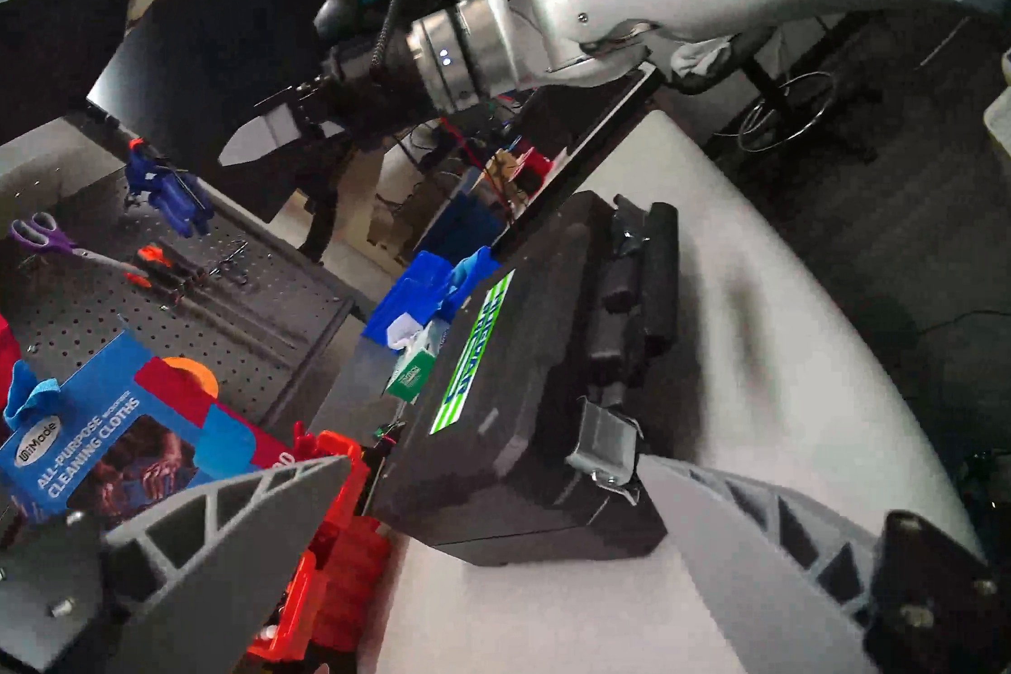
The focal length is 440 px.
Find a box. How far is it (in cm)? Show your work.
Pixel: (417, 359)
Edges: (398, 397), (438, 317)
Size in pixels = sqrt((438 - 398)**2 + (397 - 317)**2) = 89 px
Physical size ~ 15.9 cm
Distance = focal length * physical size / size in pixels = 440 * 15.9 / 89 = 78.6 cm
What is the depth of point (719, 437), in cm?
24.5
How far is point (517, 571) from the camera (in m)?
0.323
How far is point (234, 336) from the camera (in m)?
0.694
